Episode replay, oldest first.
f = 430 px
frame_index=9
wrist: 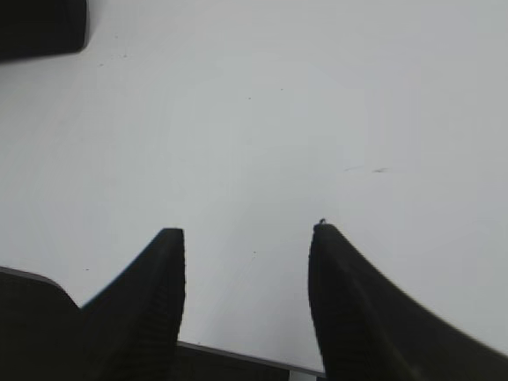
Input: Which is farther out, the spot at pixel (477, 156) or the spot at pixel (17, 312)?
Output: the spot at pixel (477, 156)
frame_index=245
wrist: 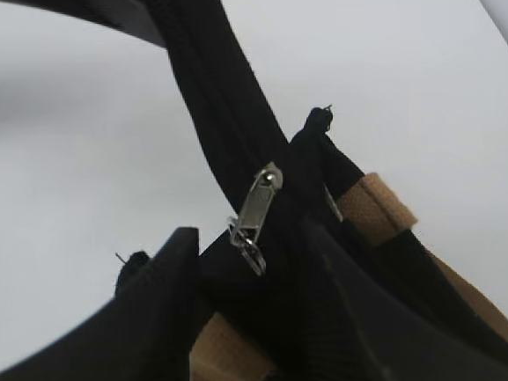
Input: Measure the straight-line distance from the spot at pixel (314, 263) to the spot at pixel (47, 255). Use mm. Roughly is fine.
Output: roughly 281 millimetres
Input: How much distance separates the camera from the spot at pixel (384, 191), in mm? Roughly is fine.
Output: roughly 182 millimetres
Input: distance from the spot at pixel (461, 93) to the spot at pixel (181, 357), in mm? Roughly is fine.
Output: roughly 394 millimetres
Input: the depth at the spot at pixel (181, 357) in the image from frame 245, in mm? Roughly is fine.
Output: roughly 98 millimetres
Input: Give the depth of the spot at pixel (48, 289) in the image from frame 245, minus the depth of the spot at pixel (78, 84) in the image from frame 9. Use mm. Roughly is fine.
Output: -94 millimetres
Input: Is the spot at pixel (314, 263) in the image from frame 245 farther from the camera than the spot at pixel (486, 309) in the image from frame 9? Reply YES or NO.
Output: NO
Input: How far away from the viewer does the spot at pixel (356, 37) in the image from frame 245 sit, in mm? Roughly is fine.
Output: roughly 421 millimetres
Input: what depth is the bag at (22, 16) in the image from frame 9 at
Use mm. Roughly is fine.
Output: roughly 391 millimetres
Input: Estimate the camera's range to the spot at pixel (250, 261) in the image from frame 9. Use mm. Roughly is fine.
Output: roughly 334 millimetres
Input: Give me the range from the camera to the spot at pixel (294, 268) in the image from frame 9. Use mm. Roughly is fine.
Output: roughly 334 millimetres
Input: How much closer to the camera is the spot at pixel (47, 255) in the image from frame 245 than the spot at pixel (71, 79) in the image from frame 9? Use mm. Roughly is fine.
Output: 89 millimetres
